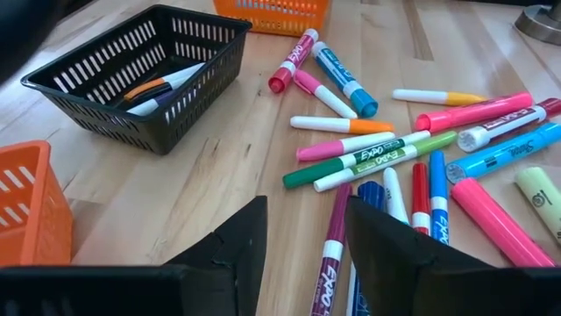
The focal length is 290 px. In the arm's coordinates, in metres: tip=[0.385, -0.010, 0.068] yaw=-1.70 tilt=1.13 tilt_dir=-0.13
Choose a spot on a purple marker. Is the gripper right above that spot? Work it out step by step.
Purple marker: at (336, 250)
Spot straight below the gripper: (301, 286)
Error right in the picture ≈ 0.021 m
Error up in the picture ≈ 0.017 m
Picture right, in the arm's axes = (cos(yaw), sin(yaw)) = (cos(-1.70), sin(-1.70)) = (-0.129, -0.992)
Picture up, in the arm's axes = (-sin(yaw), cos(yaw)) = (0.992, -0.129)
Move = error right × picture right + error up × picture up = 0.021 × (-0.129, -0.992) + 0.017 × (0.992, -0.129) = (0.014, -0.023) m
Goal = tip + move = (0.385, -0.010) + (0.014, -0.023) = (0.399, -0.033) m
Length of the move = √(0.014² + (-0.023)²) = 0.027 m
Lined up (within 0.02 m)? 0.027 ≥ 0.02, so no
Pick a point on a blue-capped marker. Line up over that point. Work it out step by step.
Blue-capped marker: at (365, 104)
Spot straight below the gripper: (301, 286)
Error right in the picture ≈ 0.064 m
Error up in the picture ≈ 0.153 m
Picture right, in the arm's axes = (cos(yaw), sin(yaw)) = (cos(-1.70), sin(-1.70)) = (-0.129, -0.992)
Picture up, in the arm's axes = (-sin(yaw), cos(yaw)) = (0.992, -0.129)
Move = error right × picture right + error up × picture up = 0.064 × (-0.129, -0.992) + 0.153 × (0.992, -0.129) = (0.144, -0.083) m
Goal = tip + move = (0.385, -0.010) + (0.144, -0.083) = (0.529, -0.093) m
Length of the move = √(0.144² + (-0.083)²) = 0.166 m
Lined up to begin with (within 0.02 m)? 0.166 ≥ 0.02, so no
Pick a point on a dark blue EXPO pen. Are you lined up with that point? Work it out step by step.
Dark blue EXPO pen: at (371, 190)
Spot straight below the gripper: (301, 286)
Error right in the picture ≈ 0.049 m
Error up in the picture ≈ 0.058 m
Picture right, in the arm's axes = (cos(yaw), sin(yaw)) = (cos(-1.70), sin(-1.70)) = (-0.129, -0.992)
Picture up, in the arm's axes = (-sin(yaw), cos(yaw)) = (0.992, -0.129)
Move = error right × picture right + error up × picture up = 0.049 × (-0.129, -0.992) + 0.058 × (0.992, -0.129) = (0.051, -0.056) m
Goal = tip + move = (0.385, -0.010) + (0.051, -0.056) = (0.436, -0.066) m
Length of the move = √(0.051² + (-0.056)²) = 0.076 m
Lined up (within 0.02 m)? 0.076 ≥ 0.02, so no
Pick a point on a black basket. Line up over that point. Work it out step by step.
Black basket: at (172, 38)
Spot straight below the gripper: (301, 286)
Error right in the picture ≈ -0.128 m
Error up in the picture ≈ 0.243 m
Picture right, in the arm's axes = (cos(yaw), sin(yaw)) = (cos(-1.70), sin(-1.70)) = (-0.129, -0.992)
Picture up, in the arm's axes = (-sin(yaw), cos(yaw)) = (0.992, -0.129)
Move = error right × picture right + error up × picture up = -0.128 × (-0.129, -0.992) + 0.243 × (0.992, -0.129) = (0.258, 0.096) m
Goal = tip + move = (0.385, -0.010) + (0.258, 0.096) = (0.643, 0.086) m
Length of the move = √(0.258² + 0.096²) = 0.275 m
Lined up to begin with (within 0.02 m)? 0.275 ≥ 0.02, so no
